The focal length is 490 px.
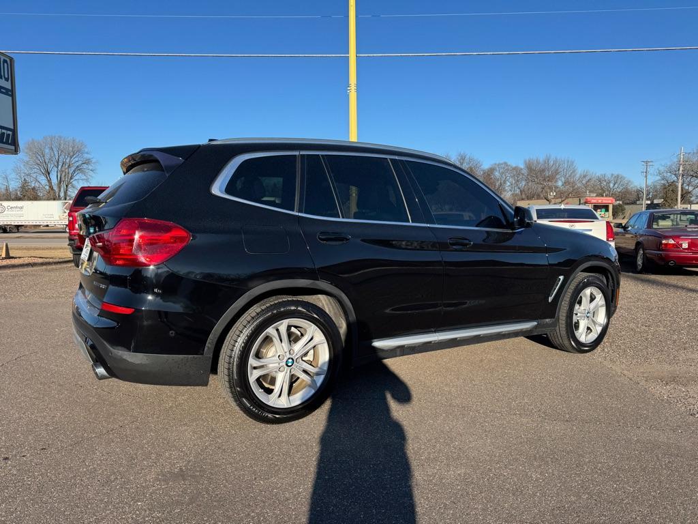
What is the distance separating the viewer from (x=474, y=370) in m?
4.30

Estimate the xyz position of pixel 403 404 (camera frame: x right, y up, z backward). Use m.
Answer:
(0.40, -1.04, -3.57)

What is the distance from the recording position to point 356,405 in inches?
139

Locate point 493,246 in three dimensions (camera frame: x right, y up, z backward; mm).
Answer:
(1212, 129, -4102)

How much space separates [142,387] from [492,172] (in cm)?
7371

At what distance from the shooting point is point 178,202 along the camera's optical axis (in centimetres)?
301

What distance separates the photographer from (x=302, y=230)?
10.7 feet

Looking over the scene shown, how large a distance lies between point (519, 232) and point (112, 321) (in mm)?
3308

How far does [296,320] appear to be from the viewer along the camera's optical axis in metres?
3.21

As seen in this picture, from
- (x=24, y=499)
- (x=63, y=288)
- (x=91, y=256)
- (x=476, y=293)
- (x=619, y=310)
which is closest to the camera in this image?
(x=24, y=499)

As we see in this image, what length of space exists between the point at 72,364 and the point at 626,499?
4358 mm

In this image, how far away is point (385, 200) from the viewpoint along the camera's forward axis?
3756 mm

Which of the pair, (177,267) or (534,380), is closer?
(177,267)

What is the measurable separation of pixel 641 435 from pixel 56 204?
44789mm

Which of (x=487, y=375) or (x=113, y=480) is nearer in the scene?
(x=113, y=480)

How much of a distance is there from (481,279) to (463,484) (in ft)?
5.98

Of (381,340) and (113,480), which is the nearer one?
(113,480)

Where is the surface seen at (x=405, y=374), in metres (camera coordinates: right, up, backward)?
(0.49, -0.97, -4.21)

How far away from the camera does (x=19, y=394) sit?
12.1 ft

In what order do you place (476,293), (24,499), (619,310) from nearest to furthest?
(24,499), (476,293), (619,310)

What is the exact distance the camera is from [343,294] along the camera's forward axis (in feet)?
11.1

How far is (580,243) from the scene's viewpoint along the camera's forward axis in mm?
4703

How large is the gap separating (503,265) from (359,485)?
2.32 m
